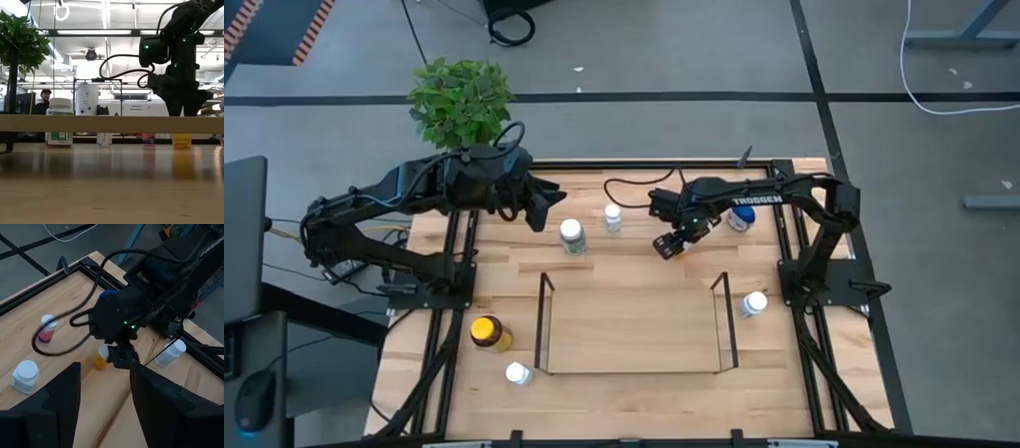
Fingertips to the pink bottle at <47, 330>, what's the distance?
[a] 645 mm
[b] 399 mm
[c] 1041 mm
b
